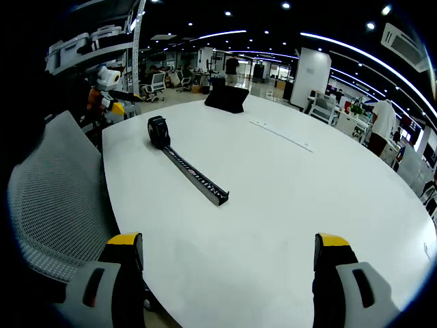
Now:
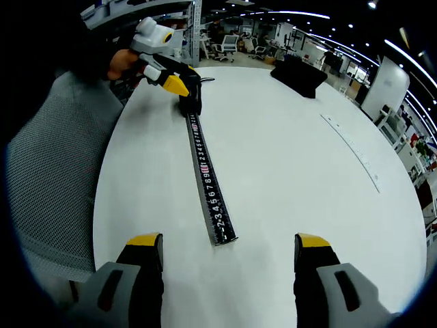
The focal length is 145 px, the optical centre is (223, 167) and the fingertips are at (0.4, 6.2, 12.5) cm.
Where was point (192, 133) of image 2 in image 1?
[173, 157]
